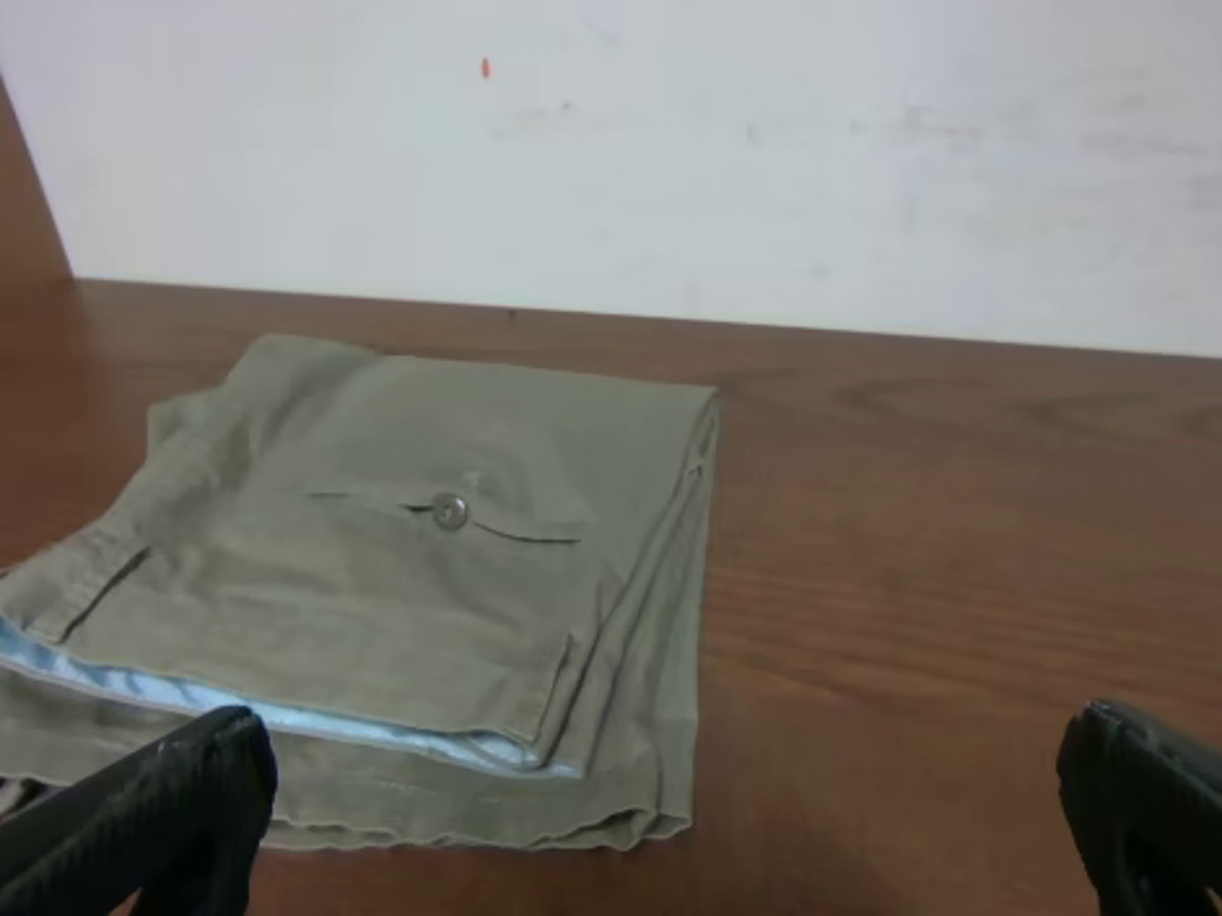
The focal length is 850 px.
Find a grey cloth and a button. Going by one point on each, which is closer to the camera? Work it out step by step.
Grey cloth: pixel (390, 556), depth ≈ 33.6 cm
Button: pixel (447, 504), depth ≈ 37.0 cm
Comparison: 33.6 < 37.0
Closer: grey cloth
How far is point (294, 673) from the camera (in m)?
0.29
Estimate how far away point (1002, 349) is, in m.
0.59
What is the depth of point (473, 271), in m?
0.61
